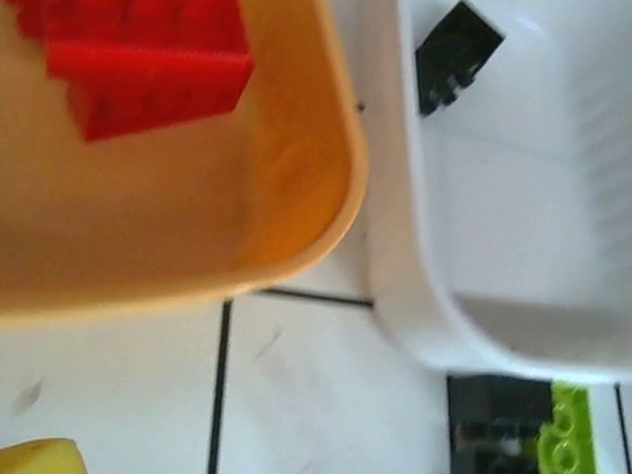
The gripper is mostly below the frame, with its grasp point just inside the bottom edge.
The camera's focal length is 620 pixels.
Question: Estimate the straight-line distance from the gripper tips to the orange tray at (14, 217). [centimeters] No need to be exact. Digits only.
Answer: 18

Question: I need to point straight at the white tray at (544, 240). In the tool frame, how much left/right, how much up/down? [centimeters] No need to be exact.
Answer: 8 to the right, then 7 down

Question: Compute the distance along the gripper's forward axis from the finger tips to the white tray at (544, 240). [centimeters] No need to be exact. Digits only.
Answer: 22

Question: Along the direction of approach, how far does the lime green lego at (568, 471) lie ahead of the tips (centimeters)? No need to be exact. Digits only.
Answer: 13

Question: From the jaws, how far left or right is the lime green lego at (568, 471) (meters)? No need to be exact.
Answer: 0.08 to the right

